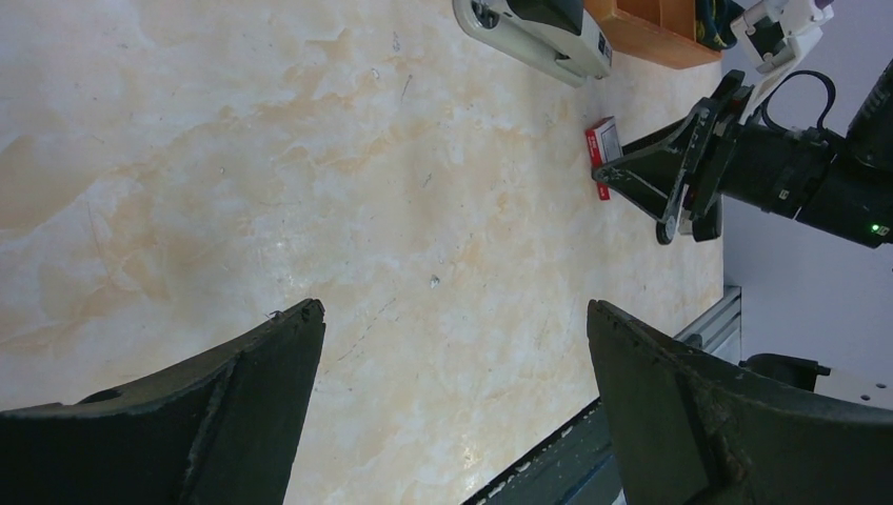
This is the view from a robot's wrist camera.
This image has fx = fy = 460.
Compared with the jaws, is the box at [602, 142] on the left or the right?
The answer is right.
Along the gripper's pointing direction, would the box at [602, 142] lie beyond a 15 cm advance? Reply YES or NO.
YES
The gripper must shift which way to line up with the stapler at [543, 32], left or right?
Hmm, right.
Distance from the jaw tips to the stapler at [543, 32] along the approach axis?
23.2 cm or so.
